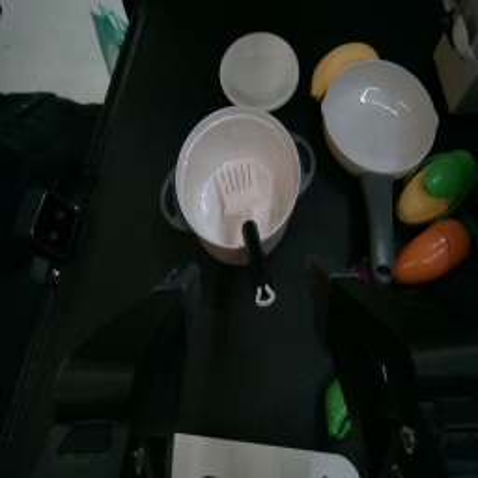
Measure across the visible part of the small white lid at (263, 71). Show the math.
Physical span ≈ 10.4 cm
Endpoints: (219, 71), (297, 71)
Apparent span = 297 - 219 = 78 px
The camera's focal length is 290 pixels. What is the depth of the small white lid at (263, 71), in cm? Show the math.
Distance = focal length * physical span / apparent span = 290 * 10.4 / 78 = 38.7 cm
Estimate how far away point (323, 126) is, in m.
0.330
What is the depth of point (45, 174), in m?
0.424
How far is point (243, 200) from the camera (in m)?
0.309
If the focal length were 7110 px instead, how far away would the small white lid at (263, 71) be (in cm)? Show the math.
Distance = focal length * physical span / apparent span = 7110 * 10.4 / 78 = 948.0 cm
